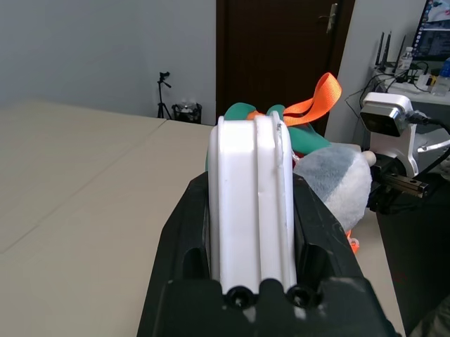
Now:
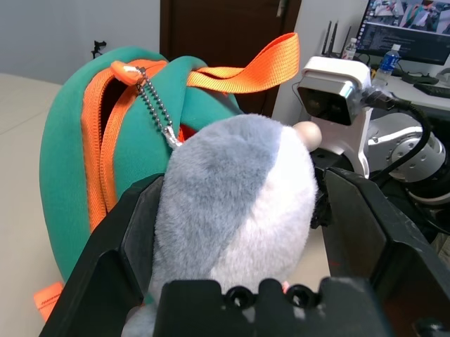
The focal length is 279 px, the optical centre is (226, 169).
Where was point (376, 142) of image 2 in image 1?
[425, 149]
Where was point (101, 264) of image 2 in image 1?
on the gripper
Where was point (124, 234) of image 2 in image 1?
on the gripper
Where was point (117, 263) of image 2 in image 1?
on the gripper
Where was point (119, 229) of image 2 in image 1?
on the gripper
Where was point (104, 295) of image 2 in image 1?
on the gripper
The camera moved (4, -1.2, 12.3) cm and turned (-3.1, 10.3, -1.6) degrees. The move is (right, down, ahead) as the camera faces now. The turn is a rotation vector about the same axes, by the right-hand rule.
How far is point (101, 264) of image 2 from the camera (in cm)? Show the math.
Match in image 1: it moves with the camera, so can't triangulate
Depth by eye ≈ 7.5 cm
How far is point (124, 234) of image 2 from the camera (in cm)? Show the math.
Match in image 1: it moves with the camera, so can't triangulate
Depth by eye ≈ 8.2 cm
